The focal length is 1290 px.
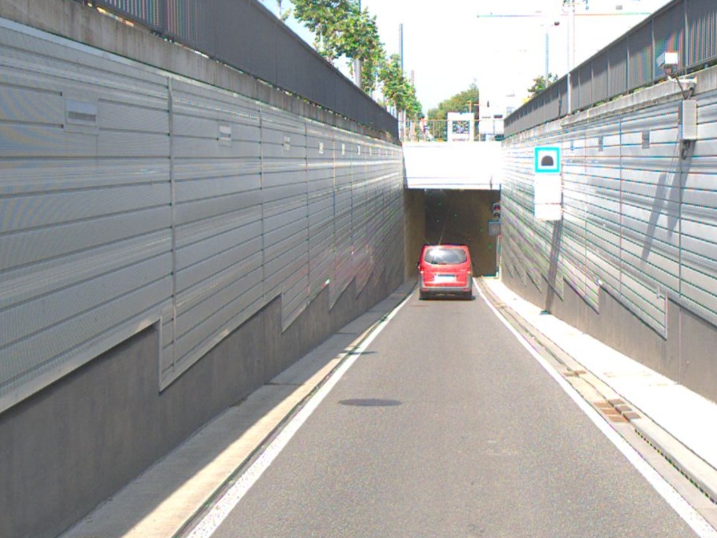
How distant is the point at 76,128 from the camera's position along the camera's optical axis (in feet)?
24.3

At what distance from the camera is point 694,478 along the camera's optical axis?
8956mm

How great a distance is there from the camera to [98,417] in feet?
25.6

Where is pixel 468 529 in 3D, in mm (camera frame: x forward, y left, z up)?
(7294, -620, -1401)

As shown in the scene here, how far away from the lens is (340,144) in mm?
26360

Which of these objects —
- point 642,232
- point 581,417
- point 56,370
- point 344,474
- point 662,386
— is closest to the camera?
point 56,370

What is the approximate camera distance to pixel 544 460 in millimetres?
9889

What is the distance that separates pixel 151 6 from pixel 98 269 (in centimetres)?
332

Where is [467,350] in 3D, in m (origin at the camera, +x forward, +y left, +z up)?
(20.80, -1.76, -1.26)

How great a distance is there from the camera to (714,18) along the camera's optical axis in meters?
14.0

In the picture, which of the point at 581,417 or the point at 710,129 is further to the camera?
the point at 710,129

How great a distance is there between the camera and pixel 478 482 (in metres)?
8.95

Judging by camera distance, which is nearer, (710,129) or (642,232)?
(710,129)

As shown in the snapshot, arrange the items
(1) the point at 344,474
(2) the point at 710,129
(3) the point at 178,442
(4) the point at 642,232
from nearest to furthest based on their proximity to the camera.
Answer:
(1) the point at 344,474 → (3) the point at 178,442 → (2) the point at 710,129 → (4) the point at 642,232

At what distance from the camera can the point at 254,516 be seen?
25.7ft

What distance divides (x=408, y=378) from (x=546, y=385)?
1946mm

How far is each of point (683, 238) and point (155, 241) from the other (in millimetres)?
7658

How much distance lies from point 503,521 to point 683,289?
7991 mm

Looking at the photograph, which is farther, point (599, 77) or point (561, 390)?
point (599, 77)

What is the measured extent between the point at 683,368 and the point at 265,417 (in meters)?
5.47

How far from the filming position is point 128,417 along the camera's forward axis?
334 inches

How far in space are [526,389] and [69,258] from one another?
8.60 metres

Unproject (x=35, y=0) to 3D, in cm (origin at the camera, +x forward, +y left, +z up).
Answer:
(688, 167, 133)
